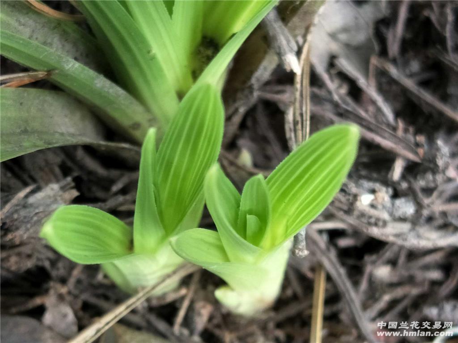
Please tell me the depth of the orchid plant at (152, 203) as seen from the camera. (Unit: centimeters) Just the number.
12.2
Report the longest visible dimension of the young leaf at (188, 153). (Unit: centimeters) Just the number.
3.2
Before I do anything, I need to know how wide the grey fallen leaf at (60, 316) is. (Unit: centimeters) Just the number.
0.8
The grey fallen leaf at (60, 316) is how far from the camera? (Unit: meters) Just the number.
0.160
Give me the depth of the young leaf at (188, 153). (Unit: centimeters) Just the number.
12.7
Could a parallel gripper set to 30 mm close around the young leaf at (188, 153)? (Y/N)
Y
